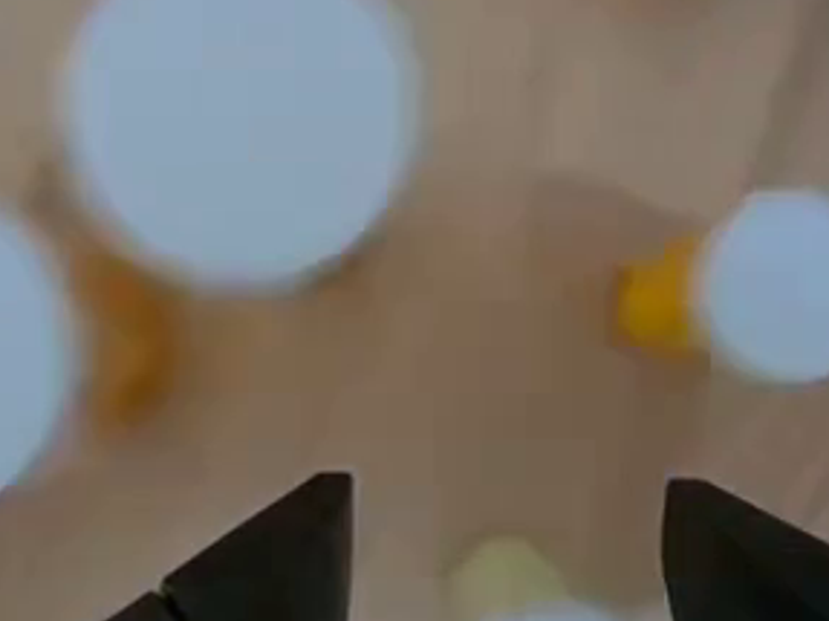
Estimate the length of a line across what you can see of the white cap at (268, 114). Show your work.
Real size ≈ 4.5 cm
Edge pixels: (62, 114), (417, 114)
Size in the image = 417 - 62 = 355 px
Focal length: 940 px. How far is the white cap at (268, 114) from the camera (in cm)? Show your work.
Depth = focal length × real size / size in the image = 940 × 4.5 / 355 = 11.9 cm
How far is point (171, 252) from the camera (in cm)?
11.7
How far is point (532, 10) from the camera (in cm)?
18.4
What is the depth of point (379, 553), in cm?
18.6
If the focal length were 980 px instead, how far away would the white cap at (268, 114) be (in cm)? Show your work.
Depth = focal length × real size / size in the image = 980 × 4.5 / 355 = 12.4 cm
